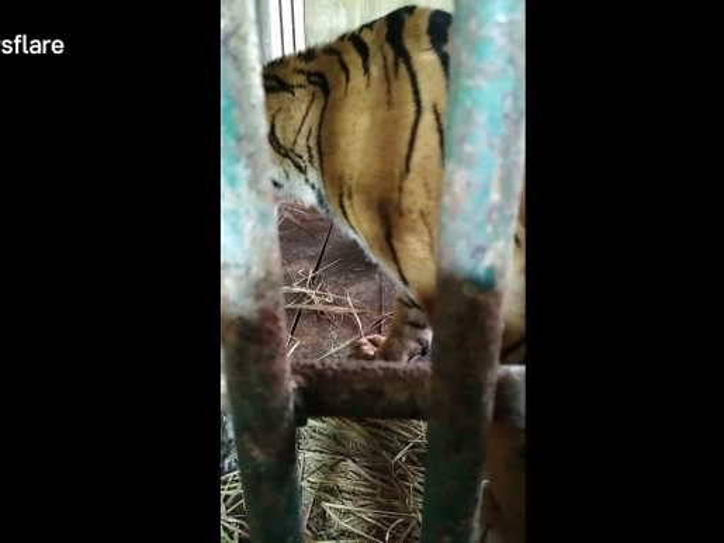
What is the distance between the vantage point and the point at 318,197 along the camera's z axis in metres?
1.52

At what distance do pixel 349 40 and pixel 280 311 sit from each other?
1035 millimetres

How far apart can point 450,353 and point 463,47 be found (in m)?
0.22

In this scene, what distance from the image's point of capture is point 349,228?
149 centimetres

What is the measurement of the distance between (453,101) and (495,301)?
145 mm

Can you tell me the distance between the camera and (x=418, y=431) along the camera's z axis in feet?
4.65

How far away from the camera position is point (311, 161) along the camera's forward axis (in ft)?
4.86

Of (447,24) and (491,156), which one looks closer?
(491,156)

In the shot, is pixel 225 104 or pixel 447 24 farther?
pixel 447 24

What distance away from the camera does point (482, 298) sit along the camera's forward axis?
0.48 meters

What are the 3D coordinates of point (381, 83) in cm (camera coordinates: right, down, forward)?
(4, -36, 129)

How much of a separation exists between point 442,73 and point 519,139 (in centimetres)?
76

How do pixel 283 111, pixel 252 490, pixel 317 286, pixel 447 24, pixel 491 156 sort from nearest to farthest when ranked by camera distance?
pixel 491 156
pixel 252 490
pixel 447 24
pixel 283 111
pixel 317 286

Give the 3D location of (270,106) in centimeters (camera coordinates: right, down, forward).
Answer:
(-20, -37, 148)

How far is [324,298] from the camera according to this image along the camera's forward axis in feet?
6.96

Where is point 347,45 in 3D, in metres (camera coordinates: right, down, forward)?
(-0.03, -0.48, 1.40)

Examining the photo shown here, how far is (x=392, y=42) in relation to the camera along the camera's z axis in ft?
4.22

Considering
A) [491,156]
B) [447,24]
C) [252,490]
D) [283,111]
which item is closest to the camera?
[491,156]

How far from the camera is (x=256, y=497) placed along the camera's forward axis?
55 centimetres

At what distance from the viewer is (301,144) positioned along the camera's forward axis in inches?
58.3

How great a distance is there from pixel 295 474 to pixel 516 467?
21 centimetres

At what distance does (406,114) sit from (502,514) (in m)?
0.77
